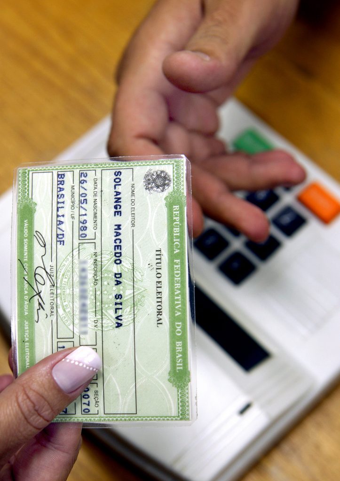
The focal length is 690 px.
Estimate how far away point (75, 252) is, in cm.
26.5
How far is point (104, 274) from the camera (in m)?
0.263
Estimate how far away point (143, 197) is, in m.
0.268
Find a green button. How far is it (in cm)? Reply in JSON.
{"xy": [251, 142], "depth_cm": 37.8}
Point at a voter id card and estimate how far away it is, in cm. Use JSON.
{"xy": [108, 281], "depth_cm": 26.3}
